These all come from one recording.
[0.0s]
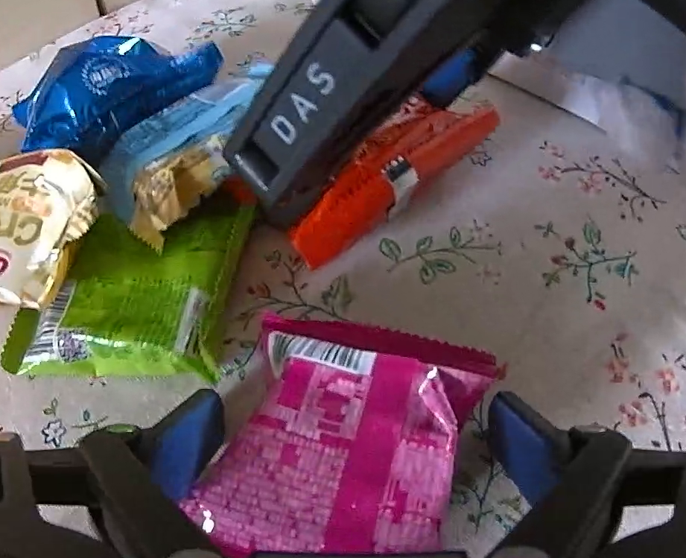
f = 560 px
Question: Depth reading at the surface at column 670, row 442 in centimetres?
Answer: 14.9

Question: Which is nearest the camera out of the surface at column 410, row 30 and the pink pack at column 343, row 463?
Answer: surface at column 410, row 30

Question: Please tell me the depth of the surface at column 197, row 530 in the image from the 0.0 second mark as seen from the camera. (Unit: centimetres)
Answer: 6.8

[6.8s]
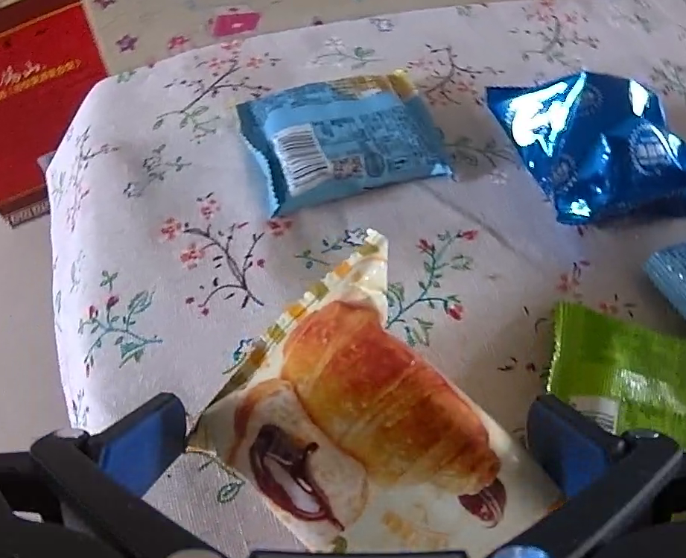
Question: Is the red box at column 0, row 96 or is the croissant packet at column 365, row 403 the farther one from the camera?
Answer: red box

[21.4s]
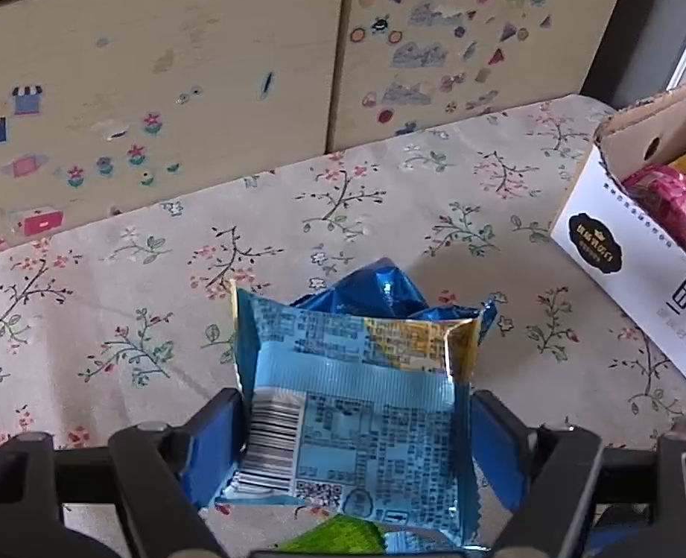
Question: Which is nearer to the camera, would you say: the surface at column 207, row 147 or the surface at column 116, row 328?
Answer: surface at column 116, row 328

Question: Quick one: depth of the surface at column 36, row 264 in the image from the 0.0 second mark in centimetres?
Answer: 13.6

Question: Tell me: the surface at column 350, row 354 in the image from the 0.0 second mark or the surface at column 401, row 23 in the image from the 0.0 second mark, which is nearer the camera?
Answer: surface at column 401, row 23 in the image from the 0.0 second mark

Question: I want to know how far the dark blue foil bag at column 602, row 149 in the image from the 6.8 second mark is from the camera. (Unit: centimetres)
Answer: 17.6

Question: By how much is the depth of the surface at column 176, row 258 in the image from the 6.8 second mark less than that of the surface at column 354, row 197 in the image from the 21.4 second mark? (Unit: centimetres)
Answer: 13.8

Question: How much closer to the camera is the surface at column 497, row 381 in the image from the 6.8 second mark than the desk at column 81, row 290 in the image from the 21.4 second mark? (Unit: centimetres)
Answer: 10.2

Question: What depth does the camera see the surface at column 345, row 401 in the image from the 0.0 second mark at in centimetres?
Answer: 12.4

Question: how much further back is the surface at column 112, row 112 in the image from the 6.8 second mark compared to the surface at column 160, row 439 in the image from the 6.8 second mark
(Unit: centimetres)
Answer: 13.9

